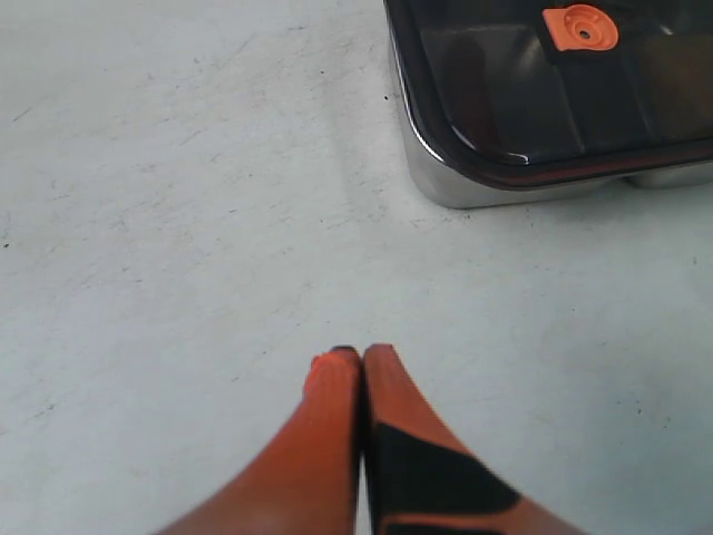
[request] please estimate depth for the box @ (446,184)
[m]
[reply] Roughly 0.270 m.
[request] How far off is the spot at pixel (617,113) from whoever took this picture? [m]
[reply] It's 0.251 m away.
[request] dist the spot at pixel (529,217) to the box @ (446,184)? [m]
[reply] I'd say 0.072 m.
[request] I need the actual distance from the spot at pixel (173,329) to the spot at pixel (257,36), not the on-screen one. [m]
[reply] Straight line: 0.187 m.
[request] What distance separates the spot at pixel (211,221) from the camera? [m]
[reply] 0.298 m, roughly.
